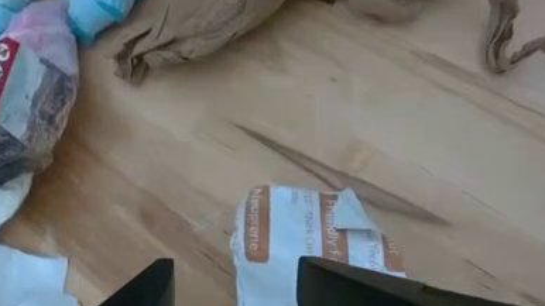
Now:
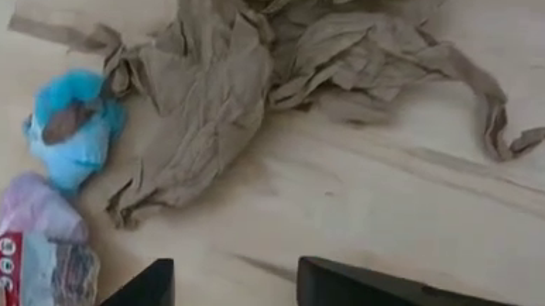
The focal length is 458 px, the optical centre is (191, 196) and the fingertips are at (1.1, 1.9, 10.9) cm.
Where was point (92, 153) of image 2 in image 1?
[118, 0]
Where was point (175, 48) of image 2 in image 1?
out of view
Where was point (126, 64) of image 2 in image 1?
out of view
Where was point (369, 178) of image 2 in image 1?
[373, 72]
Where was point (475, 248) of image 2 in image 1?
[452, 147]
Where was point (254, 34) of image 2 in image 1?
out of view
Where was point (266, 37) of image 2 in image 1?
out of view
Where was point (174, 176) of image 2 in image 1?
[195, 27]
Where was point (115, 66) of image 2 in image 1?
out of view
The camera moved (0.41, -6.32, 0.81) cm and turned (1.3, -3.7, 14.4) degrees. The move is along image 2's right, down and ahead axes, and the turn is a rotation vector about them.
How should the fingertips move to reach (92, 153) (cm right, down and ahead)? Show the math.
Same point in image 1: (118, 0)
Lens distortion: small
With the camera's turn undone = (118, 0) rotated by (-1.3, 3.7, -14.4) degrees = (104, 34)
Parallax in y = 34 - 153 = -119 px
Pixels from centre = 34 - 196 = -162 px
Depth = (focal length * move down - pixels from centre * move ahead) / parallax = (458 * (-6.32) - (-162) * 0.81) / (-119) = (-2894.56 - (-131.22)) / (-119) = -2763.34 / (-119) = 23.2 cm
Right of the camera = (x - centre x) * depth / focal length = (92 - 191) * 23.2 / 458 = -5.0 cm
Down from the camera = (y - centre y) * depth / focal length = (153 - 196) * 23.2 / 458 = -2.2 cm
From the fingertips = (right, down, depth) - fingertips = (-5.0, -2.2, 23.2) - (1.1, 1.9, 10.9) = (-6.1, -4.1, 12.3) cm
Would the fingertips close on that exact spot? no
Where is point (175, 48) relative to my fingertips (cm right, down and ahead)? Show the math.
Same point in image 1: out of view, so can't triangulate
Depth by eye ~ 20.3 cm
Right of the camera = (x - centre x) * depth / focal length = (175 - 191) * 20.3 / 458 = -0.7 cm
Down from the camera = (y - centre y) * depth / focal length = (48 - 196) * 20.3 / 458 = -6.6 cm
From the fingertips = (right, down, depth) - fingertips = (-0.7, -6.6, 20.3) - (1.1, 1.9, 10.9) = (-1.8, -8.5, 9.4) cm
Would the fingertips close on that exact spot? no
